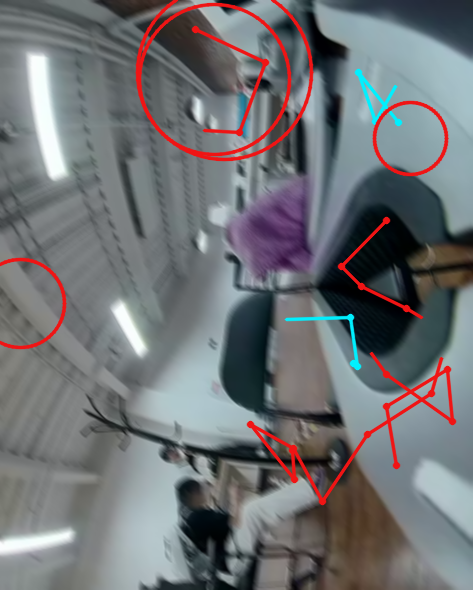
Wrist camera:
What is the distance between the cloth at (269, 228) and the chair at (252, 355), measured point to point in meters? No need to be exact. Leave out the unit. 0.6
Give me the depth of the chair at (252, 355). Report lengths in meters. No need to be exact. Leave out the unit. 0.6
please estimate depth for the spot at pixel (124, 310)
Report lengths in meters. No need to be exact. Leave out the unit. 2.3
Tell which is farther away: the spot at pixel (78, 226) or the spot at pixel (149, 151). spot at pixel (149, 151)
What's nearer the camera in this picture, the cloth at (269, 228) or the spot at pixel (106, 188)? cloth at (269, 228)
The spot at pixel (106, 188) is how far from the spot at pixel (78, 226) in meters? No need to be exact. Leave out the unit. 0.7
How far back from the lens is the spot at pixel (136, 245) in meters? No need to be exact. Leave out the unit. 2.9
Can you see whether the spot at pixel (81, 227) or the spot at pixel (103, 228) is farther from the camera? spot at pixel (103, 228)
